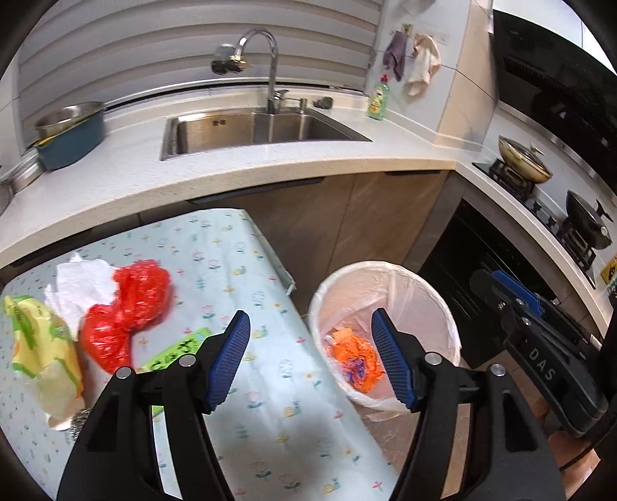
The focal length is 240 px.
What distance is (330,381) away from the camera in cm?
23.1

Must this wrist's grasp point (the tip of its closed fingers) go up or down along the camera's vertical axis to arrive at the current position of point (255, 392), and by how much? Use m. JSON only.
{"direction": "down", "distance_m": 0.114}

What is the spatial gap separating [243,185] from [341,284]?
0.838 ft

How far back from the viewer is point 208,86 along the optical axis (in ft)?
2.322

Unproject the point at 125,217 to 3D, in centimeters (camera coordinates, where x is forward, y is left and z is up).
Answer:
(34.4, 34.4, 6.1)

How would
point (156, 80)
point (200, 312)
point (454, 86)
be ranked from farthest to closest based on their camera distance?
point (454, 86) > point (156, 80) > point (200, 312)

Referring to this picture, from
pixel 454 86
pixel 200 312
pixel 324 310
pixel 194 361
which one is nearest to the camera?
pixel 194 361

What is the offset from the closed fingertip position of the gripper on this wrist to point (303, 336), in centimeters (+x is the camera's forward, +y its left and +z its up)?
(13.7, 0.6, -6.7)

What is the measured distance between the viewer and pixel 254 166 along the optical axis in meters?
0.415

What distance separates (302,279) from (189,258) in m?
0.500

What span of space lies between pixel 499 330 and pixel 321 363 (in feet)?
3.111

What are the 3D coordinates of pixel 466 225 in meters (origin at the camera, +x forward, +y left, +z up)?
(0.801, -0.630, 0.099)

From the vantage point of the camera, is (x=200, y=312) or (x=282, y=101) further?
(x=282, y=101)

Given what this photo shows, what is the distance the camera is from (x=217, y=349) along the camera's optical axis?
8.3 centimetres

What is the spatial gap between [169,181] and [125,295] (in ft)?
0.743

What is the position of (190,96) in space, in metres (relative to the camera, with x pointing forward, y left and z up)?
(0.671, 0.444, 0.577)

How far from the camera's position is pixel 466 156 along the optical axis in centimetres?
84.3

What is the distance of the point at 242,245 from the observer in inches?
14.12

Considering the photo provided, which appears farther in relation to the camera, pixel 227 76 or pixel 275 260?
pixel 227 76

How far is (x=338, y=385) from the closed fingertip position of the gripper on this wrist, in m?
0.157

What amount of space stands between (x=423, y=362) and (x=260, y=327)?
8.86 inches

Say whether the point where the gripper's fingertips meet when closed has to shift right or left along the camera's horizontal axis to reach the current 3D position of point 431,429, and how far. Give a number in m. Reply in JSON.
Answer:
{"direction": "right", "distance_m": 0.033}

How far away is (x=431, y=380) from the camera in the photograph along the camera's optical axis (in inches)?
2.51

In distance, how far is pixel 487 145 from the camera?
1.000 m

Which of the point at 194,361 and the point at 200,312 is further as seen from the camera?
the point at 200,312

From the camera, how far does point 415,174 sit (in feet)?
2.268

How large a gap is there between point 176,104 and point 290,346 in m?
0.888
